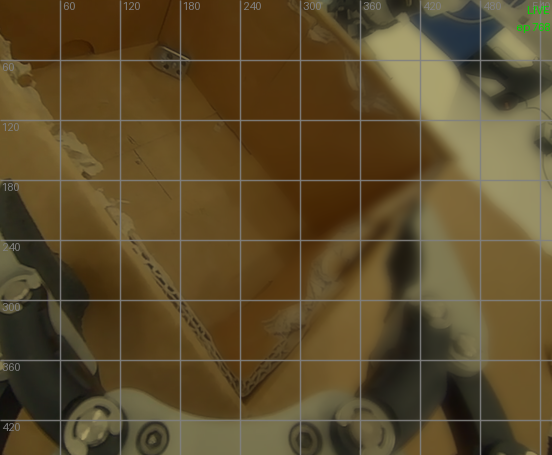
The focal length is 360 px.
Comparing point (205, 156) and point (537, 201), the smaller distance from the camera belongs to point (205, 156).
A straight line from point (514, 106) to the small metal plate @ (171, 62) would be 271.4cm long.
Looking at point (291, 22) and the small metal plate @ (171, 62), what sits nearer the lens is point (291, 22).
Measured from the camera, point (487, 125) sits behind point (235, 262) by 197.6cm.
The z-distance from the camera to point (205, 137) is 37.3cm.
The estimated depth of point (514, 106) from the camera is 242.6cm.
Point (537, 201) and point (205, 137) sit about 244.2cm from each other.
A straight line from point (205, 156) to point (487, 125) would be 245.1cm long.
